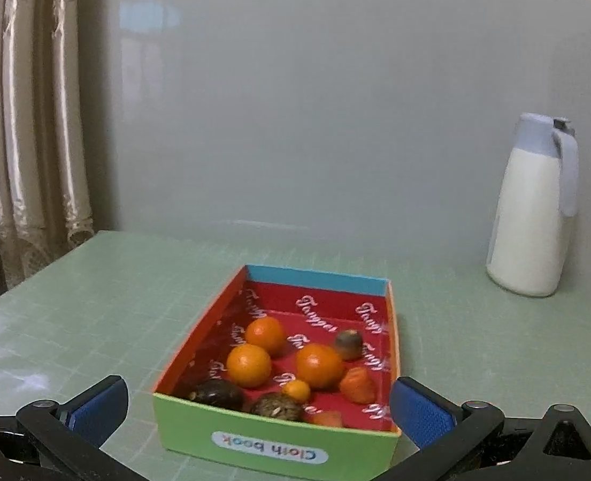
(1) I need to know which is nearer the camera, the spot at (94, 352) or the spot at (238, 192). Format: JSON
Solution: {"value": "spot at (94, 352)"}
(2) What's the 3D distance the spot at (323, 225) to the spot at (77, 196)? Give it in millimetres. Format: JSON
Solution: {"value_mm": 488}
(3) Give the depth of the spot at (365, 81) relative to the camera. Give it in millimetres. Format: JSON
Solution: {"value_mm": 623}
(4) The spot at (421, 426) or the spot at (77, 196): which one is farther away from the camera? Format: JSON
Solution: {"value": "spot at (77, 196)"}
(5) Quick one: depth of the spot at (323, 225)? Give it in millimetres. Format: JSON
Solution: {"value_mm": 710}
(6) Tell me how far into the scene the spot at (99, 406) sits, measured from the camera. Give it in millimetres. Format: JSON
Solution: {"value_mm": 99}
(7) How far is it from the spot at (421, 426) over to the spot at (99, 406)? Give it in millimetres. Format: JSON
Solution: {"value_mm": 97}
